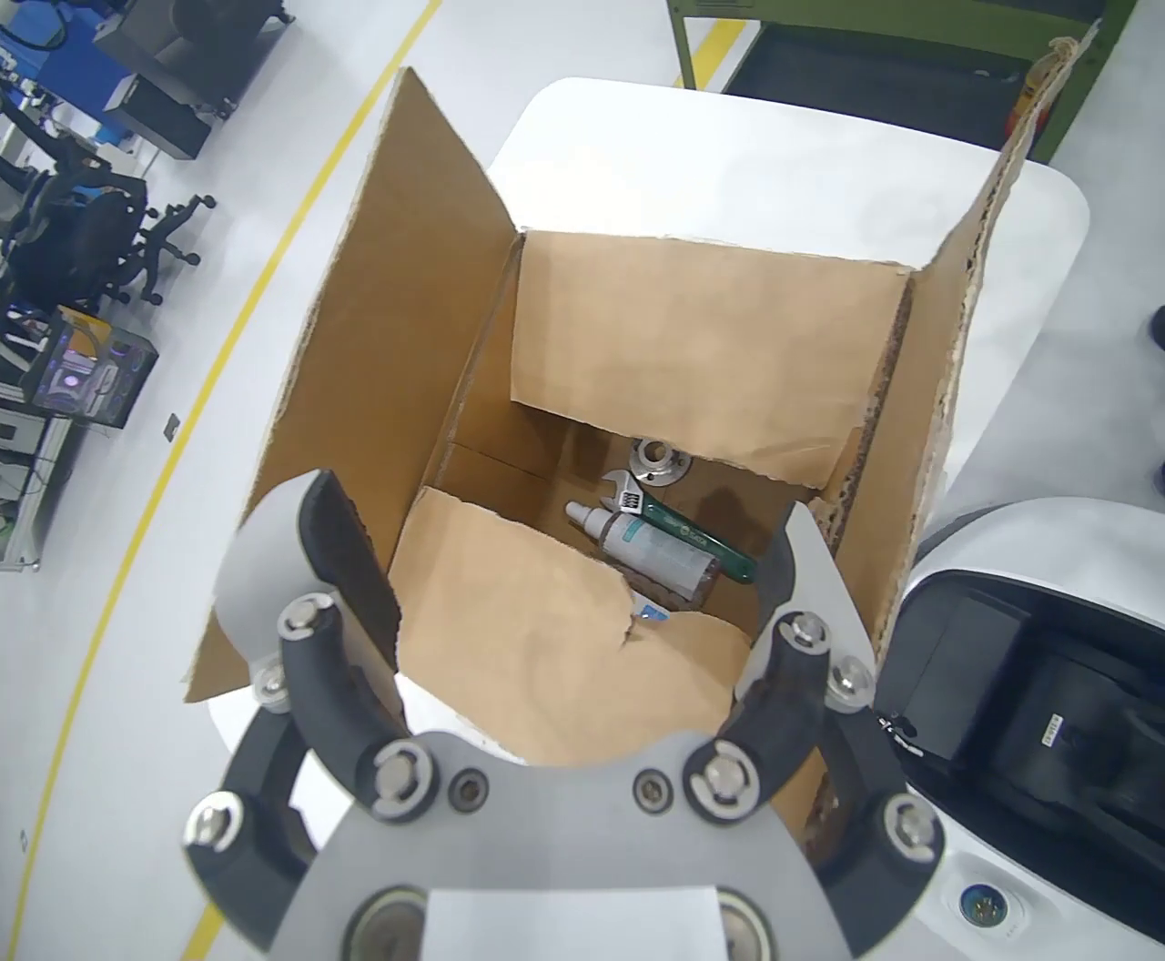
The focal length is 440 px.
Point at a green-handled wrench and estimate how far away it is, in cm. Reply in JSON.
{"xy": [629, 499], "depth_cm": 38.7}
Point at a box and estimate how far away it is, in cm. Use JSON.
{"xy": [475, 369], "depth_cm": 29.7}
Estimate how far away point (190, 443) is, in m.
1.814
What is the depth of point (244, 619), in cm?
8.1
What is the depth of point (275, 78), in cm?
220.0
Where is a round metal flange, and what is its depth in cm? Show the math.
Position in the image: (657, 465)
Edges: (630, 458), (688, 470)
Size in the image = sqrt((688 - 630)^2 + (470 - 458)^2) = 59 px
Actual size ≈ 5.1 cm
Distance = focal length * actual size / size in the image = 440 * 5.1 / 59 = 38.0 cm
